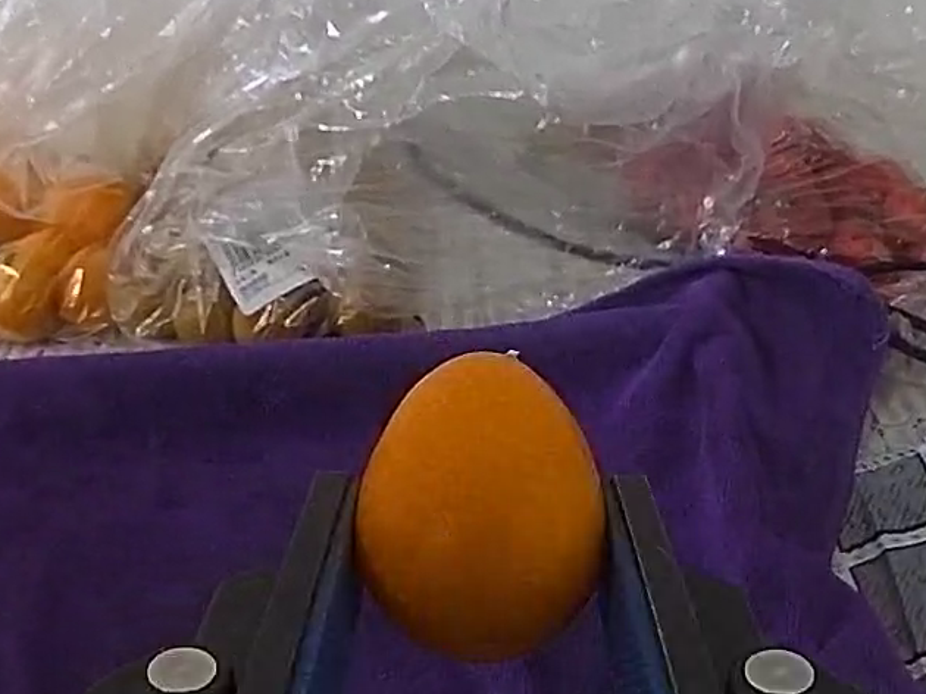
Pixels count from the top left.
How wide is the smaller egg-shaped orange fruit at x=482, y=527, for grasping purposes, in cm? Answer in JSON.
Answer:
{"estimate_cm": 3.1}
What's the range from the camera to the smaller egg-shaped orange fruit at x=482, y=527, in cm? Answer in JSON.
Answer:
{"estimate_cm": 9.6}
